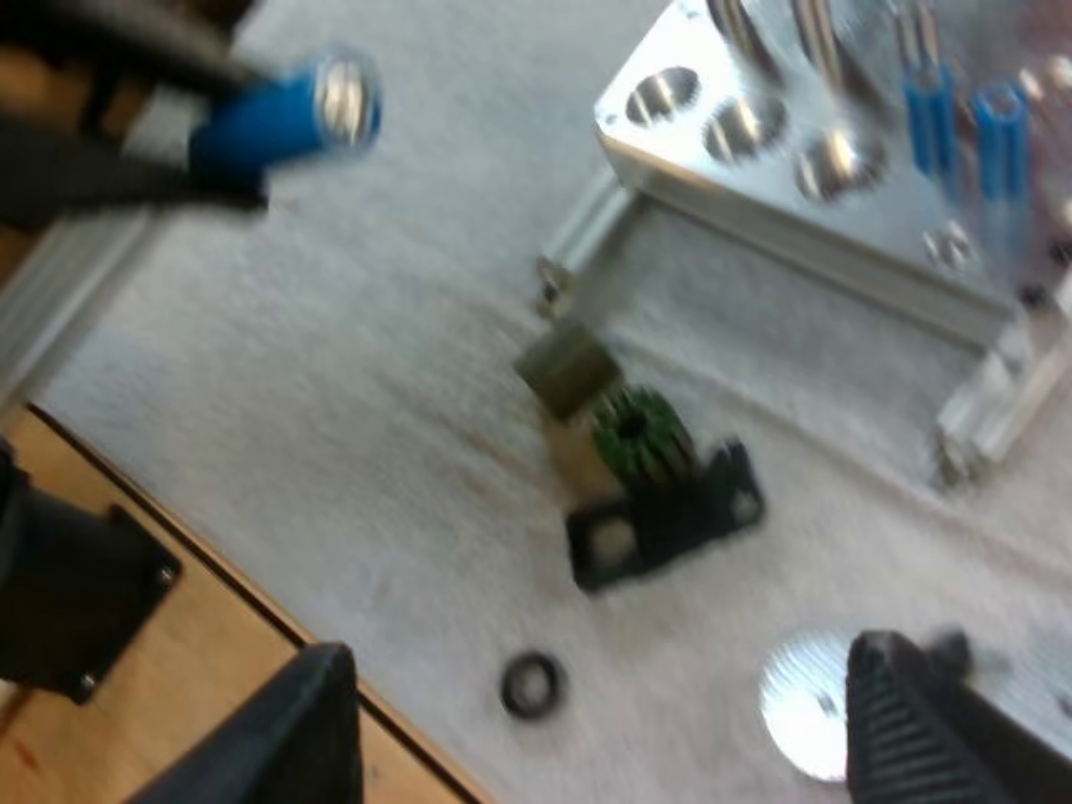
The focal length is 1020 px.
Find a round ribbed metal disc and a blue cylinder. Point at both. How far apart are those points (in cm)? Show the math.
Round ribbed metal disc: pixel (801, 687), depth ≈ 40.0 cm
Blue cylinder: pixel (1002, 118), depth ≈ 38.4 cm
Gap across the image ≈ 22.9 cm
Depth gap = 40.0 - 38.4 = 1.6 cm
Distance = √(gap across the image² + depth gap²) = √(22.9² + 1.6²) = 23.0 cm
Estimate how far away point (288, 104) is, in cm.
22.1
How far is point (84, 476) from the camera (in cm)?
64.1
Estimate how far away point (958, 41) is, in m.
0.467
